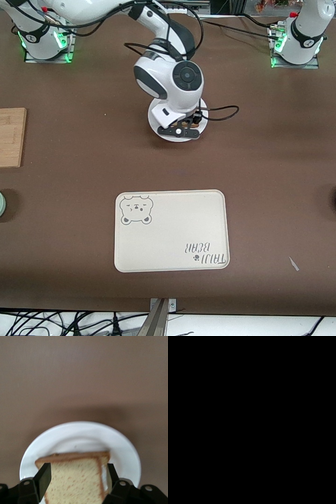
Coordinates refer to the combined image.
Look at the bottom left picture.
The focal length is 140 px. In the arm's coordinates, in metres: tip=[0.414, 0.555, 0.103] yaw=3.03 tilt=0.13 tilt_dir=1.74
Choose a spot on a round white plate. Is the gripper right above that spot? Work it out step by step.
Round white plate: pixel (80, 435)
Spot straight below the gripper: (80, 439)
Gap right in the image ≈ 0.001 m
Gap up in the image ≈ 0.009 m
Image right, in the arm's axes = (cos(yaw), sin(yaw)) = (cos(3.03), sin(3.03)) = (-0.994, 0.111)
Image up, in the arm's axes = (-sin(yaw), cos(yaw)) = (-0.111, -0.994)
Move = gap right × image right + gap up × image up = 0.001 × (-0.994, 0.111) + 0.009 × (-0.111, -0.994) = (-0.002, -0.009) m
New position = tip + move = (0.414, 0.555) + (-0.002, -0.009) = (0.412, 0.546) m
Length of the move = √((-0.002)² + (-0.009)²) = 0.009 m
Lined up (within 0.02 m)? 0.009 < 0.02, so yes
